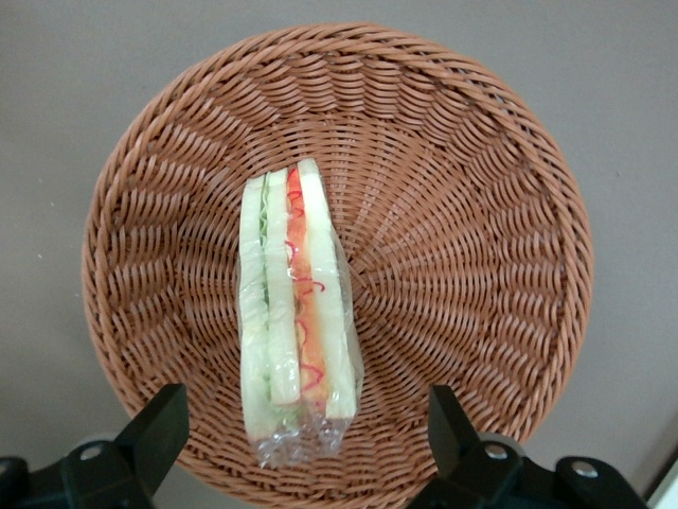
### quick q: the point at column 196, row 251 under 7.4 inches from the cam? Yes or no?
No

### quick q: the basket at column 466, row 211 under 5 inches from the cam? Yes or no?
No

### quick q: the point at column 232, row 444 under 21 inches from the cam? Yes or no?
Yes

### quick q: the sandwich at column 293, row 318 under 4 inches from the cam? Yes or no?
No

